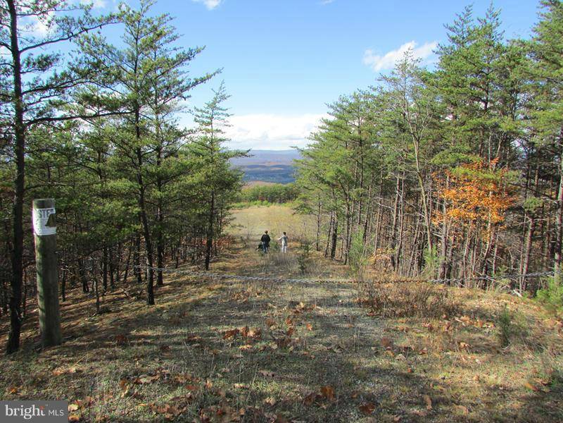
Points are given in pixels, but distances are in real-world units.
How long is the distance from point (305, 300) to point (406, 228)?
63.3 feet

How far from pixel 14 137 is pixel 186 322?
454 centimetres

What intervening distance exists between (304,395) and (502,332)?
11.2 ft

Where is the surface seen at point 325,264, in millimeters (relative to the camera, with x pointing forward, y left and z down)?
(15492, -2301, 2780)

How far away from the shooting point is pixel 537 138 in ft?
37.1

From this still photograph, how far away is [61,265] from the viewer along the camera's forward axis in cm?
639

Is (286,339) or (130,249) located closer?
(286,339)

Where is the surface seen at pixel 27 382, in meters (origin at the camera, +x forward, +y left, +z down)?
(3.28, 2.81, 1.89)

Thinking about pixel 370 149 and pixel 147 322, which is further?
pixel 370 149

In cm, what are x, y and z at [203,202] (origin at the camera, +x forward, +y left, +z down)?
(1462, 387, -43)

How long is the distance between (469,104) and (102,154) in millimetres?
16866

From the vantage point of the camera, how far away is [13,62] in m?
5.14

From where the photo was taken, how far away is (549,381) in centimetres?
326

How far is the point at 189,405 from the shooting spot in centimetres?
274

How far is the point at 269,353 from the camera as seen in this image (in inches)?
158

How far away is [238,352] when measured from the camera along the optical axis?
4.06 meters

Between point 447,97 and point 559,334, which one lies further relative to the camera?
point 447,97

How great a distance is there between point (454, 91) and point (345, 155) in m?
6.21

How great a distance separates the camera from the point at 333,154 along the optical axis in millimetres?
18312

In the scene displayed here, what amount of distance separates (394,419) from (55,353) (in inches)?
167

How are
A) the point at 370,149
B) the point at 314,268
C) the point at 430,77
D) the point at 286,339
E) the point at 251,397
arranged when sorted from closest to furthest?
1. the point at 251,397
2. the point at 286,339
3. the point at 314,268
4. the point at 430,77
5. the point at 370,149

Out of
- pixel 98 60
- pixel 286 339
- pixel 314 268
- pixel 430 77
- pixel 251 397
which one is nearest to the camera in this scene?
pixel 251 397

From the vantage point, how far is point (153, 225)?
9602 millimetres
